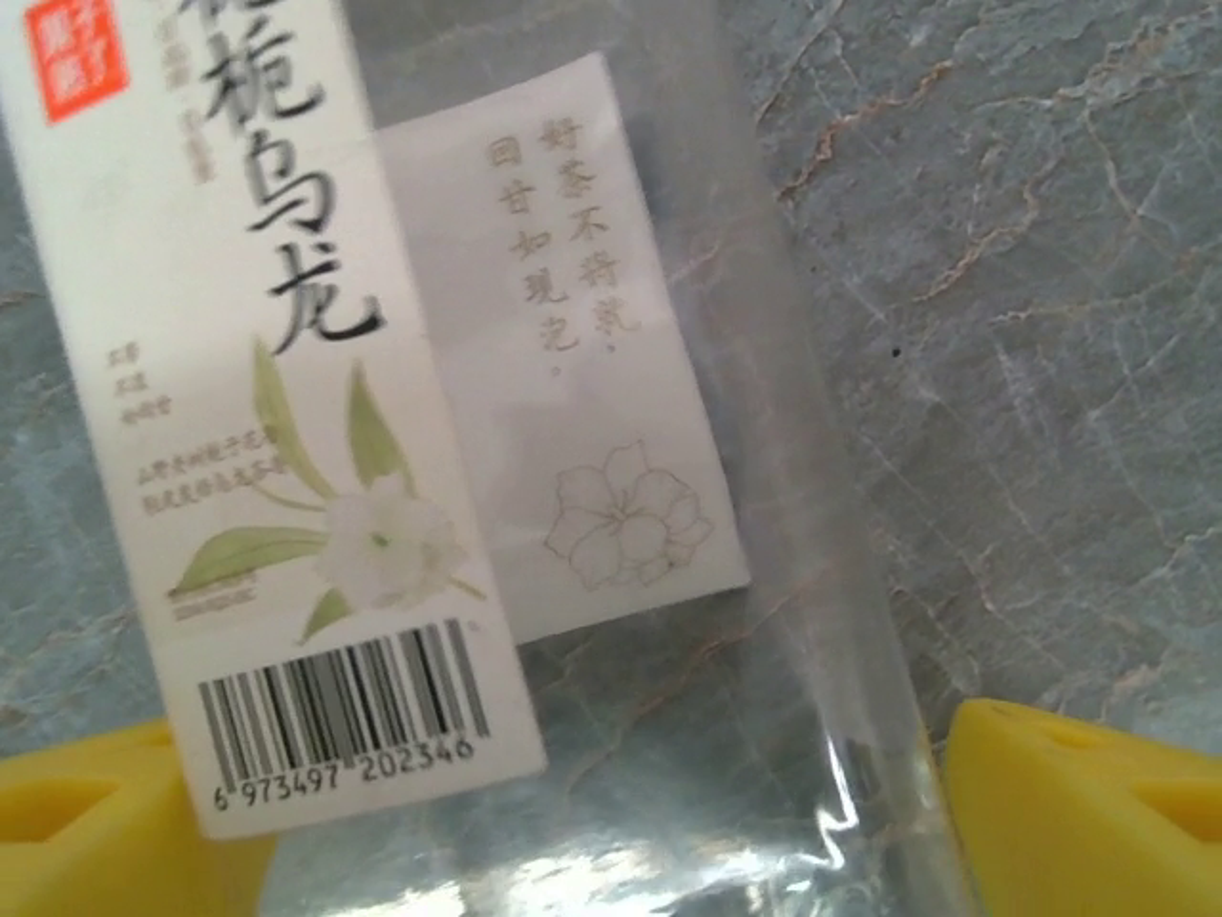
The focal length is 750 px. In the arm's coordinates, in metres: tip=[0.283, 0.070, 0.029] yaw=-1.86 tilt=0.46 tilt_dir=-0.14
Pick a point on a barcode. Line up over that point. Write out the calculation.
Barcode: at (388, 692)
Going straight down, the gripper lands at: (630, 690)
Gap right in the image ≈ -0.016 m
Gap up in the image ≈ 0.015 m
Image right, in the arm's axes = (cos(yaw), sin(yaw)) = (cos(-1.86), sin(-1.86)) = (-0.285, -0.958)
Image up, in the arm's axes = (-sin(yaw), cos(yaw)) = (0.958, -0.285)
Move = gap right * image right + gap up * image up = -0.016 * (-0.285, -0.958) + 0.015 * (0.958, -0.285) = (0.019, 0.011) m
New position = tip + move = (0.283, 0.070) + (0.019, 0.011) = (0.302, 0.081) m
Length of the move = sqrt(0.019^2 + 0.011^2) = 0.022 m
Lined up before moving (within 0.02 m)? 0.022 >= 0.02, so no
